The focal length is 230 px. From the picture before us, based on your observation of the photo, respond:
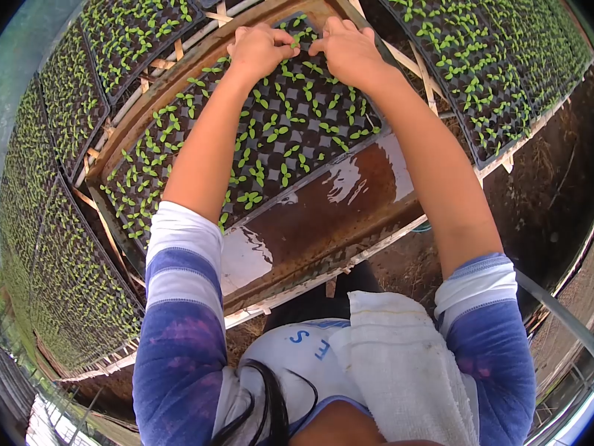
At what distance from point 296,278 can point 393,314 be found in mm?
253

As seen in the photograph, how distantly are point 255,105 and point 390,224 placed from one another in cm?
33.0

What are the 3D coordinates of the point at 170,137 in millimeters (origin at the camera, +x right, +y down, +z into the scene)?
(-252, -170, 382)

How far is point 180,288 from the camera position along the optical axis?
192 mm

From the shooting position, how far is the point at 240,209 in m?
0.423

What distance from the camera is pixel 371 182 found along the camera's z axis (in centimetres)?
42.6

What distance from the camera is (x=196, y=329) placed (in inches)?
7.06

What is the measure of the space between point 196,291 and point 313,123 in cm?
31.4

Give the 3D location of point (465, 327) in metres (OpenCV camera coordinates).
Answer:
(0.159, 0.099, 0.155)

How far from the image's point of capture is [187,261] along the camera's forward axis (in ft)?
0.715

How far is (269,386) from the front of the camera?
0.515 ft

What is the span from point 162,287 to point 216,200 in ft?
0.435

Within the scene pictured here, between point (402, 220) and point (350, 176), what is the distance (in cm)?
12.9

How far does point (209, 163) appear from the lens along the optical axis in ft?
0.821

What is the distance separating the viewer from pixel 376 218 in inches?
17.41

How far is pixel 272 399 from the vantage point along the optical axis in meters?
0.145

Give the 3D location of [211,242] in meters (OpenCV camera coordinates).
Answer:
(-0.104, 0.024, 0.266)

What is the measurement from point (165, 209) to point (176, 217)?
0.070 feet
